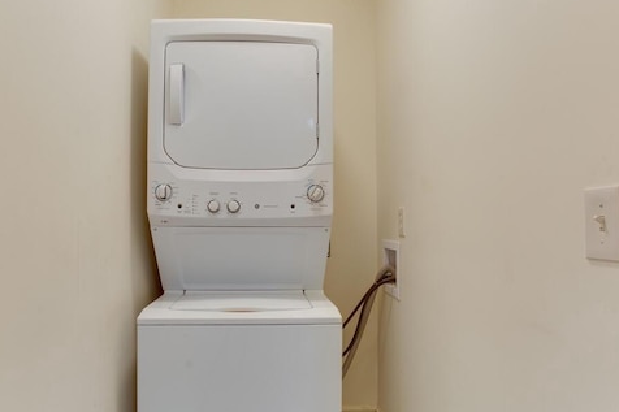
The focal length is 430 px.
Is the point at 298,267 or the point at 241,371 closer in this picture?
the point at 241,371

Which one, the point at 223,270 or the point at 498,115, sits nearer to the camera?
the point at 498,115

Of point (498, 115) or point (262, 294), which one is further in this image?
point (262, 294)

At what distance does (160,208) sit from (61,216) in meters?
0.54

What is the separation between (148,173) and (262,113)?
1.56 ft

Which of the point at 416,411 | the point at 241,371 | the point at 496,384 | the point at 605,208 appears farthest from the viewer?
the point at 416,411

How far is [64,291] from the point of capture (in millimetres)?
1023

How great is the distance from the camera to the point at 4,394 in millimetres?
788

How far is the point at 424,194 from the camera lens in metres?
1.58

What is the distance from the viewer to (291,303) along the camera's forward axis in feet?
5.14

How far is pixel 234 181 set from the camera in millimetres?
1601

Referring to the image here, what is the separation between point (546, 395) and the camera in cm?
87

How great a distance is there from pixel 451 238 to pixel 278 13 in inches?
63.7

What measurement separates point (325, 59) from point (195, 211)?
2.50 ft

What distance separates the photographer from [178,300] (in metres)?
1.59

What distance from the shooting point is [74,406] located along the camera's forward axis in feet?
3.49

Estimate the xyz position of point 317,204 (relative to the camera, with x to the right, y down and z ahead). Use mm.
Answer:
(29, -4, 1635)

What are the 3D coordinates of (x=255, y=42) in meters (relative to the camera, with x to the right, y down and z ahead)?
(-0.21, -0.62, 1.64)

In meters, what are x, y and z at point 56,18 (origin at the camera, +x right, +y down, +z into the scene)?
(-0.60, -0.44, 1.00)

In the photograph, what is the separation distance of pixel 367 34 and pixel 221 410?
198cm

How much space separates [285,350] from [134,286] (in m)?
0.62

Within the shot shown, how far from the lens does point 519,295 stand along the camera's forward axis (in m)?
0.98

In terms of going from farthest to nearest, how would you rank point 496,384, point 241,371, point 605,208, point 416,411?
point 416,411 → point 241,371 → point 496,384 → point 605,208
